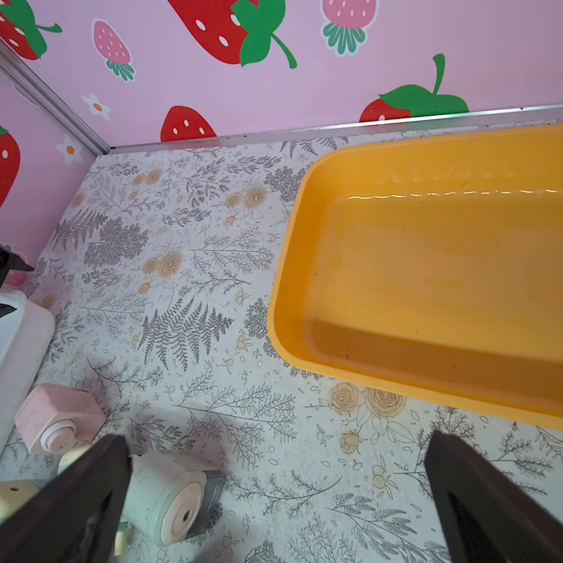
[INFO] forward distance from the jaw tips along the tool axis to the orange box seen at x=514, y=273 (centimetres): 23
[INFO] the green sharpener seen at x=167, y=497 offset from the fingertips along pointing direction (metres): 0.10
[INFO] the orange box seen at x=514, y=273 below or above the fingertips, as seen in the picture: above
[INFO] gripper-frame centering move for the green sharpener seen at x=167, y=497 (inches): left 4; down 7
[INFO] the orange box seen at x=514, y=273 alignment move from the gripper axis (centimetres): right 24; down 5
